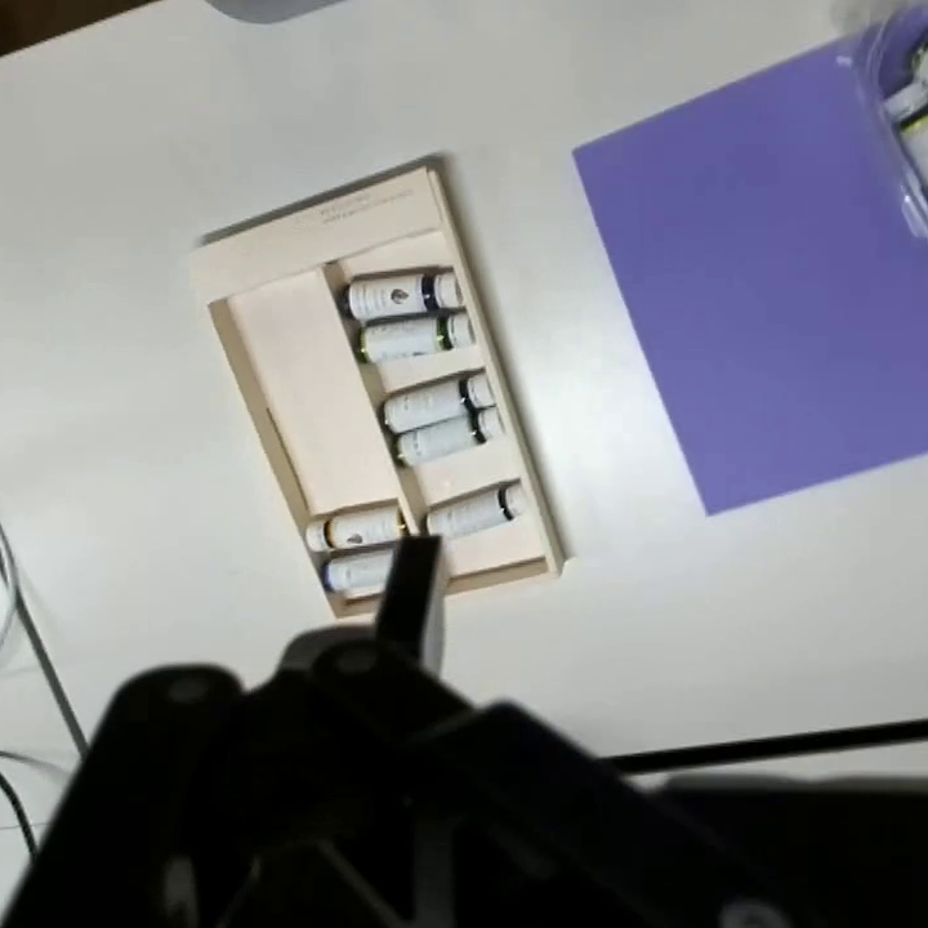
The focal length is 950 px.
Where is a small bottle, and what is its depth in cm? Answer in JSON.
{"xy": [419, 337], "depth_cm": 62.2}
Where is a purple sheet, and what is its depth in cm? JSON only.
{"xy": [855, 349], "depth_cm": 59.7}
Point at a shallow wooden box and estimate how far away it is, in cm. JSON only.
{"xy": [270, 275], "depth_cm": 62.6}
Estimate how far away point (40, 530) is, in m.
0.751
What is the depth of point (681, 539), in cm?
66.1
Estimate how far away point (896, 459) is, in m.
0.616
